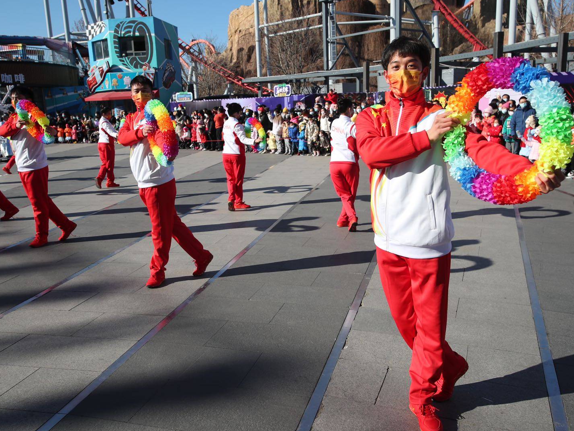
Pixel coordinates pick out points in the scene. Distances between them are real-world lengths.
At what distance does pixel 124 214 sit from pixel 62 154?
1251 cm

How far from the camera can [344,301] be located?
4.33m

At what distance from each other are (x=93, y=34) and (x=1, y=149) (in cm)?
2408

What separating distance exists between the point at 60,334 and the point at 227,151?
4478 millimetres

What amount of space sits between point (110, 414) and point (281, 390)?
3.44 feet

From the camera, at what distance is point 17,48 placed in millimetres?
38213

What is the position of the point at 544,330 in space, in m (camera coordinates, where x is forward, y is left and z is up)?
(3.65, -2.05, -0.91)

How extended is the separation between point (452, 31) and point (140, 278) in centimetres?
5381

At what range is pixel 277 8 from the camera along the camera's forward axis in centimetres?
6049

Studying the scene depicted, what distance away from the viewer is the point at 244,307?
4279 millimetres

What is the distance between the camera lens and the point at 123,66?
36709 millimetres

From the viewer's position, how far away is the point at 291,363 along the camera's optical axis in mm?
3336

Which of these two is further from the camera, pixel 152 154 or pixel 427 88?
pixel 427 88

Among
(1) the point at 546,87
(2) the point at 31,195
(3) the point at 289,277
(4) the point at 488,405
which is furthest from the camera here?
(2) the point at 31,195

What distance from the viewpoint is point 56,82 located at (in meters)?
37.1

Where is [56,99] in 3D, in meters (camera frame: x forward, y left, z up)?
(37.78, 18.53, 9.33)

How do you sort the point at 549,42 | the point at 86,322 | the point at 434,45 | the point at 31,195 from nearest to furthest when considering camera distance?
the point at 86,322, the point at 31,195, the point at 549,42, the point at 434,45

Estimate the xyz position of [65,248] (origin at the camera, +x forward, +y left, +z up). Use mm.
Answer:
(6422, 3009, -448)

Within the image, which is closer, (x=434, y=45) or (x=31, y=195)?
(x=31, y=195)

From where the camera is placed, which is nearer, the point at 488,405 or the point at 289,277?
the point at 488,405

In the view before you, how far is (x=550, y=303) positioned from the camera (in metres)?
4.11

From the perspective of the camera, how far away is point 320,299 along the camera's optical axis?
4.38 meters

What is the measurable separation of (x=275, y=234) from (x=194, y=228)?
1.39 metres
